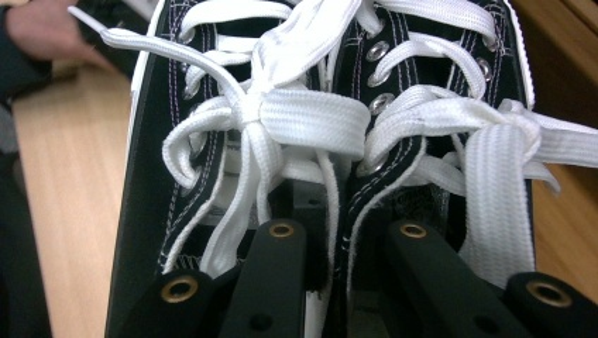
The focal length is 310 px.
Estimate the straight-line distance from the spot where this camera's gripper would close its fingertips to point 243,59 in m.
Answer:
0.068

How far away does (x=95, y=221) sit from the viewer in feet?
1.078

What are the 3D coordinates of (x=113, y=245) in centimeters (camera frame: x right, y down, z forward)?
(-19.5, 8.2, 32.1)

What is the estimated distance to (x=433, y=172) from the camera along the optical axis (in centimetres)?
9.4

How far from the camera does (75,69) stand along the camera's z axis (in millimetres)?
402

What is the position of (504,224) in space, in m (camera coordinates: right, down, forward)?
(0.051, 0.014, 0.076)

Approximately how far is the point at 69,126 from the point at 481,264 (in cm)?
44.3

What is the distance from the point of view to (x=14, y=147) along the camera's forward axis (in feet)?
1.259

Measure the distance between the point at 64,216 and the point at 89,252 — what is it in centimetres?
5.2

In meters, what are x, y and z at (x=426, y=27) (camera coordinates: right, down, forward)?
(0.053, -0.059, 0.127)

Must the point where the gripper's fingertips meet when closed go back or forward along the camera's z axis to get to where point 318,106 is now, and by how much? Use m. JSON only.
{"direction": "back", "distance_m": 0.027}

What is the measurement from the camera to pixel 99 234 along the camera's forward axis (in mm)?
324

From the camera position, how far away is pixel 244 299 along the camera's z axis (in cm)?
5.3

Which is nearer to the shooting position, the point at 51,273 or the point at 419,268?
the point at 419,268

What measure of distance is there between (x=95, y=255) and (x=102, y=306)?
5.2cm

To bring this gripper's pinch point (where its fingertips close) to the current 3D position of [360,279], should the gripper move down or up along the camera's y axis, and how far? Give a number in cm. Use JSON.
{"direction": "down", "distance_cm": 2.4}

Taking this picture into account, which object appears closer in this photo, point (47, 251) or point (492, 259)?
point (492, 259)

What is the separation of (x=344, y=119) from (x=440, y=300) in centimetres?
5.1

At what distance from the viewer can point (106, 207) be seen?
1.102 feet

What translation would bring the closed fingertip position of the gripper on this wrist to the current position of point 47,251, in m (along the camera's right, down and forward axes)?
(-0.267, 0.079, 0.200)

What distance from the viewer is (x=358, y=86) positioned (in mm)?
123

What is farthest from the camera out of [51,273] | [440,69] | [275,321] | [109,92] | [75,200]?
[109,92]

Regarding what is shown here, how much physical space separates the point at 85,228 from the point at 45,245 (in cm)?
3.8

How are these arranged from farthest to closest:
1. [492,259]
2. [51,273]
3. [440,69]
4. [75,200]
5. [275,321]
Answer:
[75,200]
[51,273]
[440,69]
[492,259]
[275,321]

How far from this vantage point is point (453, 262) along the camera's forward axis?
62mm

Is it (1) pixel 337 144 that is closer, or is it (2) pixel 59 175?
(1) pixel 337 144

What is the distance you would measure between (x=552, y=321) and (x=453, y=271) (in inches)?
0.62
